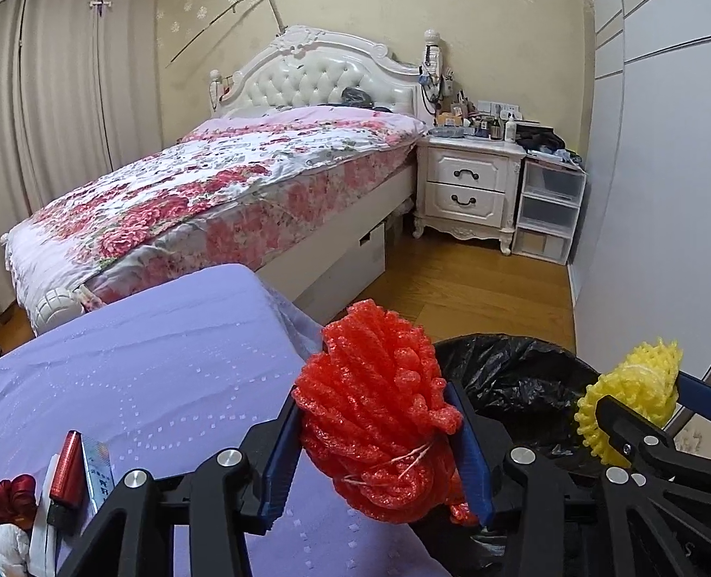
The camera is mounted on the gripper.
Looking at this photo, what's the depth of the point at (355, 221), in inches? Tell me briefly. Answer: The point at (355, 221) appears at a camera distance of 47.9 inches.
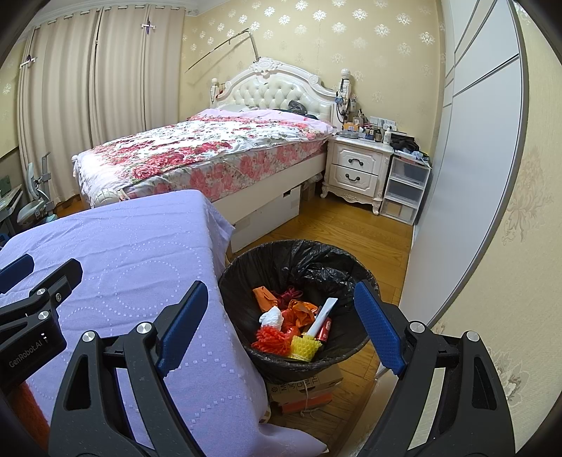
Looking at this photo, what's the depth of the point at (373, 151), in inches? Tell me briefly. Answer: The point at (373, 151) appears at a camera distance of 58.9 inches.
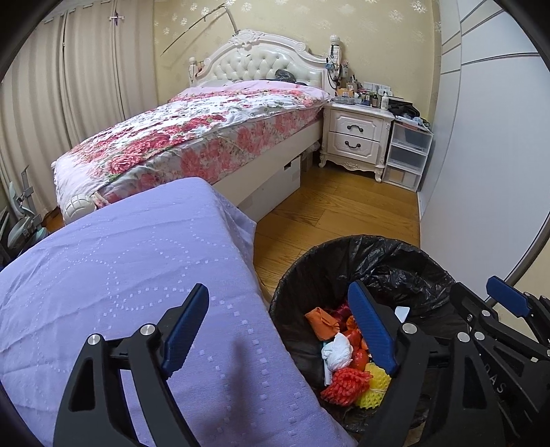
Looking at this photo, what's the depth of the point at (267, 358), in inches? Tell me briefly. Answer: The point at (267, 358) appears at a camera distance of 4.7 inches.
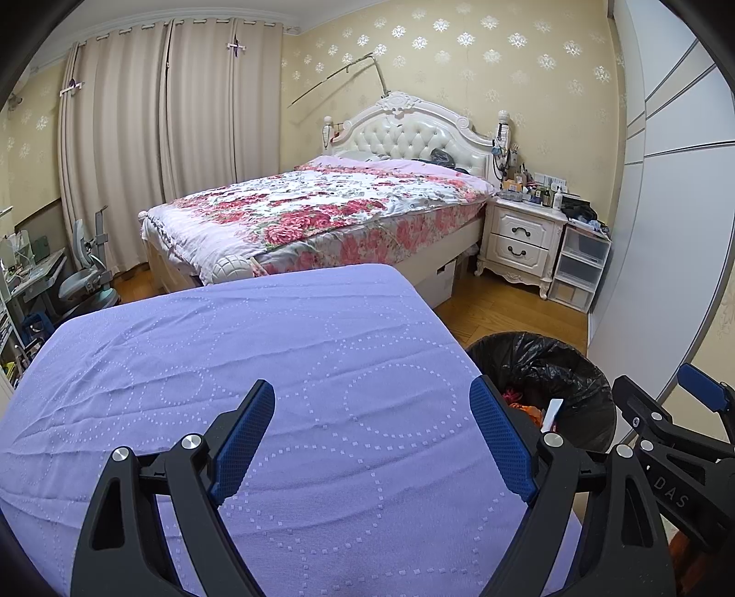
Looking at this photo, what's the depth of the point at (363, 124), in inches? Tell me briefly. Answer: The point at (363, 124) appears at a camera distance of 89.3 inches.
